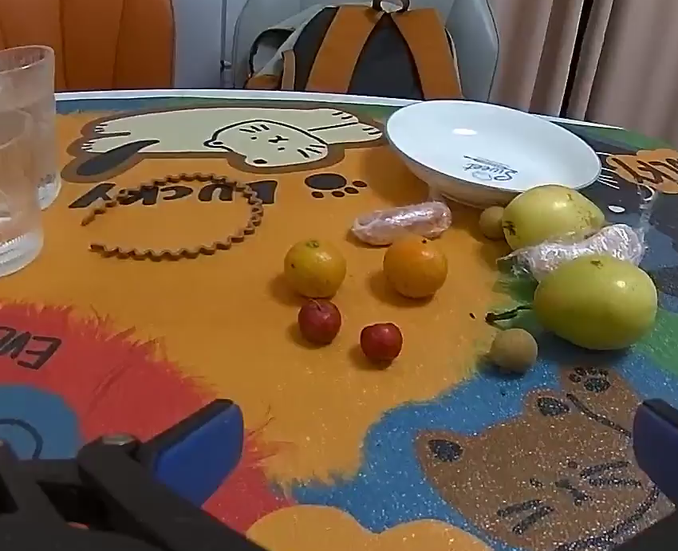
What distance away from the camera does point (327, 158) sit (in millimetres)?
560

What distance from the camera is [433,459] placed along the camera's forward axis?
291mm

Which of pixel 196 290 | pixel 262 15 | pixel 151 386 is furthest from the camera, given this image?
pixel 262 15

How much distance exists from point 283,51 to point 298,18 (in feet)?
0.307

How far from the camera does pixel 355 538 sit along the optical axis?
25.4 centimetres

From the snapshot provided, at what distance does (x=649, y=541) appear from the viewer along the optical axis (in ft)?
0.202

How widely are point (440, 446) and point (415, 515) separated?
0.046m

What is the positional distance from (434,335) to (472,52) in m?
0.744

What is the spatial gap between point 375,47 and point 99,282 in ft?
2.272

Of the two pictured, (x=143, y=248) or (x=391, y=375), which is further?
(x=143, y=248)

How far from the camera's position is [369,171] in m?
0.546

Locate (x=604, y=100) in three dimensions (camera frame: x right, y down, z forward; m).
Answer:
(0.860, -0.582, 1.755)

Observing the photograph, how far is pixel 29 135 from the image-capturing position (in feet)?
1.171

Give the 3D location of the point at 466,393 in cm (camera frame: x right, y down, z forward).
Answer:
(7.2, 6.8, 33.0)

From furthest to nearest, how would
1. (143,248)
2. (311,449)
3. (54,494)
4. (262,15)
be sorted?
(262,15) → (143,248) → (311,449) → (54,494)

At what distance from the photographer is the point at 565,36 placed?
5.343ft

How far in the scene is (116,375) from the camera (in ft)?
1.062

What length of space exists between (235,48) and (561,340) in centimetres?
83.1

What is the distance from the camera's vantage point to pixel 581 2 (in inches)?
61.17

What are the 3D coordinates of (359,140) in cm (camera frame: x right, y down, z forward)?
(1.9, -13.8, 59.9)

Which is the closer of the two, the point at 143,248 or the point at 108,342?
the point at 108,342

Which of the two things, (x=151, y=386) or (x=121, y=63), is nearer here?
(x=151, y=386)

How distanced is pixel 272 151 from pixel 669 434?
1.653 feet
